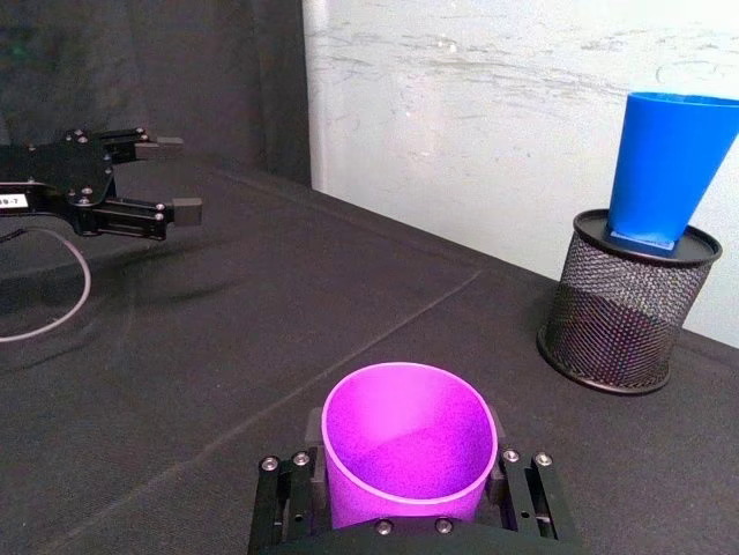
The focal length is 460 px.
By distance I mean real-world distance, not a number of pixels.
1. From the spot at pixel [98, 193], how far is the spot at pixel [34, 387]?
126 mm.
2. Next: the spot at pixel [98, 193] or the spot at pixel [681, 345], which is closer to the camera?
The spot at pixel [98, 193].
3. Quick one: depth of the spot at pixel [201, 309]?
362 mm.
